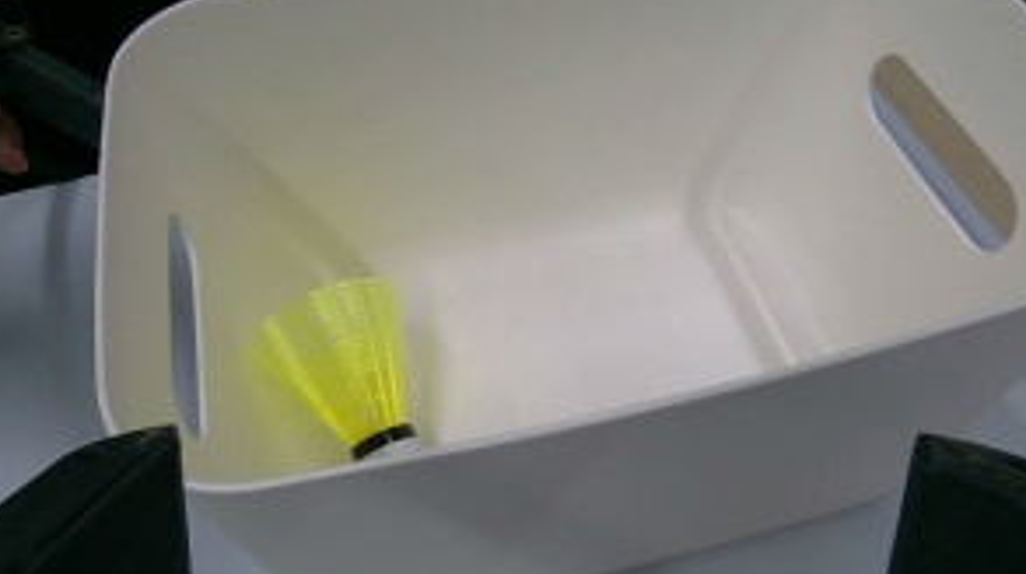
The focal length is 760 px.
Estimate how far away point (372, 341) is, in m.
0.302
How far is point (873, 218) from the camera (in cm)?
28.6
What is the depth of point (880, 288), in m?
0.287
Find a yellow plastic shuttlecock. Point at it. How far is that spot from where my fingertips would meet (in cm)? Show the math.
Where the fingertips would meet: at (521, 443), depth ≈ 11.2 cm
Yellow plastic shuttlecock: at (330, 344), depth ≈ 29.6 cm
Ahead = object depth - fingertip depth = 29.6 - 11.2 = 18.4 cm
Right of the fingertips ≈ -5.9 cm
Down from the fingertips ≈ -2.7 cm
Straight-line distance = sqrt(ahead^2 + right^2 + down^2) = sqrt(18.4^2 + (-5.9)^2 + (-2.7)^2) = 19.5 cm
